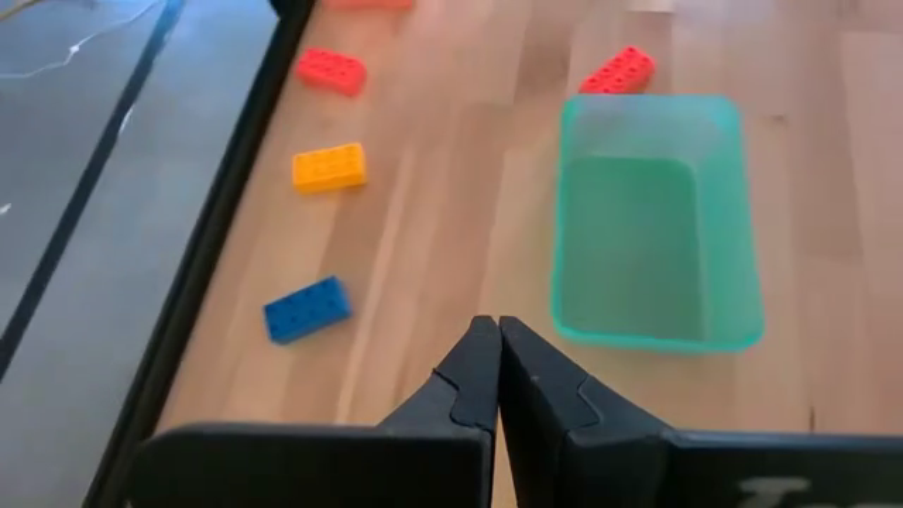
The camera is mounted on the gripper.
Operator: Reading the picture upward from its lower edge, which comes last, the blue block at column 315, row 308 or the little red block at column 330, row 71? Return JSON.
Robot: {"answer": "the little red block"}
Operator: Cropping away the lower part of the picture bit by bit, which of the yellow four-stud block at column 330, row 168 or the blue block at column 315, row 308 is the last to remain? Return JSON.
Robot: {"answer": "the yellow four-stud block"}
